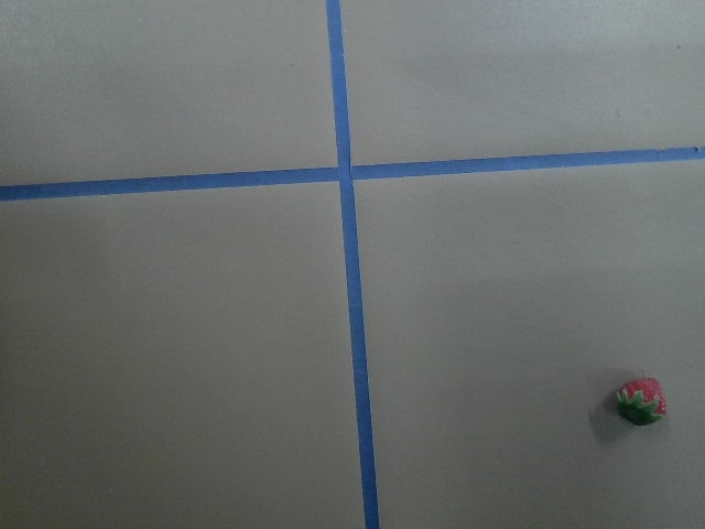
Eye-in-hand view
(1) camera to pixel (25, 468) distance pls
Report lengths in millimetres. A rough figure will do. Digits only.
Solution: 339
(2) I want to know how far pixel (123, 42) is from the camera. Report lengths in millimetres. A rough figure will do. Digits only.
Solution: 350
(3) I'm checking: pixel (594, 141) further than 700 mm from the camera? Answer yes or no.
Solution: no
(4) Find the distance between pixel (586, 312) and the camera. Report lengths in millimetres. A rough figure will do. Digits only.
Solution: 372
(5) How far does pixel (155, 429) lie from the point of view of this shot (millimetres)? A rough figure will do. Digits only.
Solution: 346
